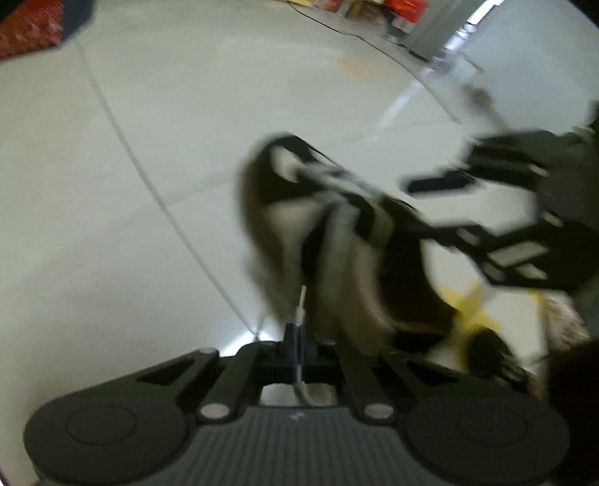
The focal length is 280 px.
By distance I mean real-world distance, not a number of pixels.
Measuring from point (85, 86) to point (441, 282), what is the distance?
0.550 metres

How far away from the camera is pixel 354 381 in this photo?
7.1 cm

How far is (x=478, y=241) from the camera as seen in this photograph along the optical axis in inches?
5.71

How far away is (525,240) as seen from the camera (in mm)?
126

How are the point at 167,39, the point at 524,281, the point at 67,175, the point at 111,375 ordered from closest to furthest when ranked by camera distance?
the point at 524,281, the point at 111,375, the point at 67,175, the point at 167,39

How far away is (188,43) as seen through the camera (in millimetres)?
364

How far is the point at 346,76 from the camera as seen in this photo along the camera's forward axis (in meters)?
0.547

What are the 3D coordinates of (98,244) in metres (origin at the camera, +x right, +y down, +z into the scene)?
(-0.156, -0.015, 0.181)

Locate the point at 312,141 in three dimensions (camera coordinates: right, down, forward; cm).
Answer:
(2.3, -16.3, 35.0)

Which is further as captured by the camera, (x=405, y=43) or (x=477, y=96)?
(x=477, y=96)

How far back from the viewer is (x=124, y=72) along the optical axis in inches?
10.66

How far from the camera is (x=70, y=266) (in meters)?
0.163

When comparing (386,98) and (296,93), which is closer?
(296,93)

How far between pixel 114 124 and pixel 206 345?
255 mm

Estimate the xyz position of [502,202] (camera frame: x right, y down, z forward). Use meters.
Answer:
(0.632, -0.184, 0.674)

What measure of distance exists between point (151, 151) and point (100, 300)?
0.156 metres

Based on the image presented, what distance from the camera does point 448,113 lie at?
873mm

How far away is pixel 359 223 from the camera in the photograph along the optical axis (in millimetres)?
184

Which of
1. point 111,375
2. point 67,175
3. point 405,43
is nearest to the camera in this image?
point 111,375

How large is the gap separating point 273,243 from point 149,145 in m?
0.170

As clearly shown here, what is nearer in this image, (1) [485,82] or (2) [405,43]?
(2) [405,43]

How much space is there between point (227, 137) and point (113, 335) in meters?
0.237

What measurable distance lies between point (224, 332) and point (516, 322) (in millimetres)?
527
